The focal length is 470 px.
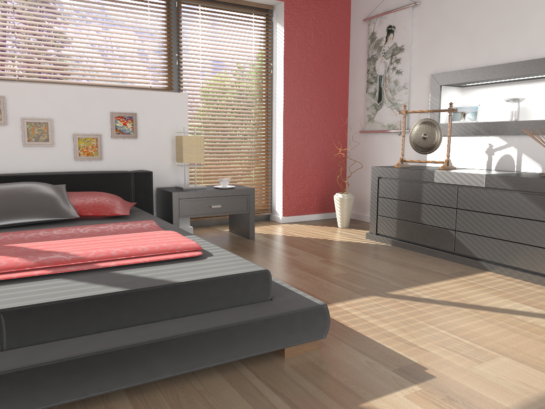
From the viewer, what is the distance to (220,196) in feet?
12.2

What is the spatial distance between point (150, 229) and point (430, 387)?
158 centimetres

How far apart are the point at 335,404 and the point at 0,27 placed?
3.55 metres

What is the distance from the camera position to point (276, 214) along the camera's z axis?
4784 mm

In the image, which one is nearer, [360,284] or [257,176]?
[360,284]

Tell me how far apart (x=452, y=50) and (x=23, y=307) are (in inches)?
141

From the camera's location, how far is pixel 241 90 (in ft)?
15.0

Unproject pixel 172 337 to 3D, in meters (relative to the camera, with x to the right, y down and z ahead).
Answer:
(-0.32, 0.42, 1.51)

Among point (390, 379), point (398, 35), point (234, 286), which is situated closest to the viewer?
point (390, 379)

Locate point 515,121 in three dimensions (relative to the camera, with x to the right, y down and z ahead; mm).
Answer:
(1729, -588, 3351)

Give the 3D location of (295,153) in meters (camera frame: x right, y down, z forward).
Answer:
(0.23, -0.51, 4.68)

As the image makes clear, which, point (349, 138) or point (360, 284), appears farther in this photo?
point (349, 138)

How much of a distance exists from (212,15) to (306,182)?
5.95 ft

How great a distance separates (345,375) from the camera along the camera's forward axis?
164cm

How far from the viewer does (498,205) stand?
291 cm

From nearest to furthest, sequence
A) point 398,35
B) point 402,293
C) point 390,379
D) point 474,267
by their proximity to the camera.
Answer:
point 390,379 < point 402,293 < point 474,267 < point 398,35

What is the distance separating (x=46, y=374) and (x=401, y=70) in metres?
3.83

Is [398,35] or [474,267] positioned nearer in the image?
[474,267]

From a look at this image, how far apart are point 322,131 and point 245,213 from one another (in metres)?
1.41

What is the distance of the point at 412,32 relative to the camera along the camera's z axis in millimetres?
4135

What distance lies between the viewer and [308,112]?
4.70m

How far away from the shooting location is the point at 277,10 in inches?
178

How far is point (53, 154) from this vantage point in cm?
349
